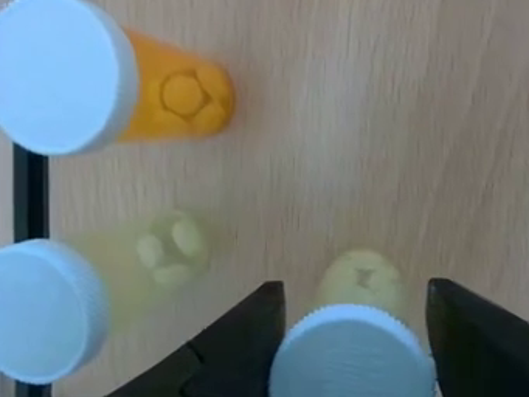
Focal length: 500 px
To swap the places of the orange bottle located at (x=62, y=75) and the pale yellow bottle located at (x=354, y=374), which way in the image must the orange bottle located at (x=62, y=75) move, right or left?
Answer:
right
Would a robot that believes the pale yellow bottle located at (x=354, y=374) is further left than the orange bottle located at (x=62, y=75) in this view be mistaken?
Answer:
yes
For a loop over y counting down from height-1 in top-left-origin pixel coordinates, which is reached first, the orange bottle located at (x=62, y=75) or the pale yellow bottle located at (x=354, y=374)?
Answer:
the pale yellow bottle
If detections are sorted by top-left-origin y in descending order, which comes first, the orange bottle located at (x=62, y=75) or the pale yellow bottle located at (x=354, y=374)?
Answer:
the pale yellow bottle
